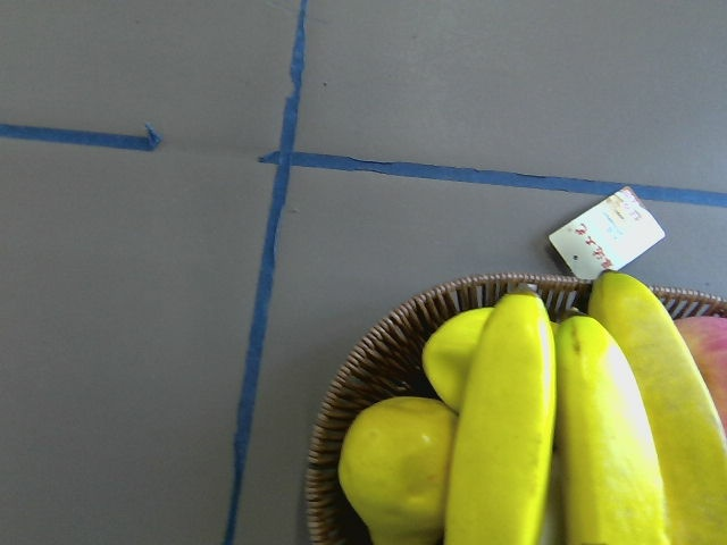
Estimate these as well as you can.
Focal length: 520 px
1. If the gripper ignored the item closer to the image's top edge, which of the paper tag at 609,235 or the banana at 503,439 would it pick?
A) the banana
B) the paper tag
A
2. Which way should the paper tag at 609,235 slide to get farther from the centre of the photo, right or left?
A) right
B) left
A
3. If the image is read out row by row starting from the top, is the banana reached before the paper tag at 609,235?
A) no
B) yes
A
